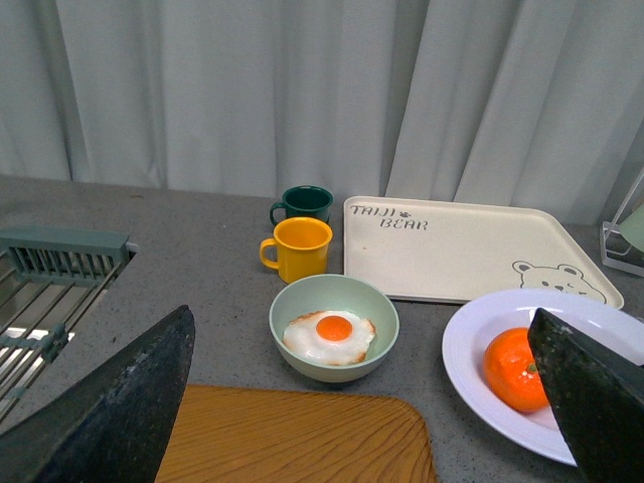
How far is pixel (165,344) from where the picture was taken? approx. 3.2 inches
How far does pixel (591,403) lie from the point of view of this shot? approx. 3.1 inches
depth from camera for pixel (385,436) approx. 14.1 inches
Say whether pixel (374,95) is located less than 10 inches from the camera that shot this. Yes or no? no
Find the distance between pixel (552,287) and pixel (626,142). approx. 11.2 inches
Is the separation between pixel (626,142) and the camera under 62 inches? Yes or no? yes
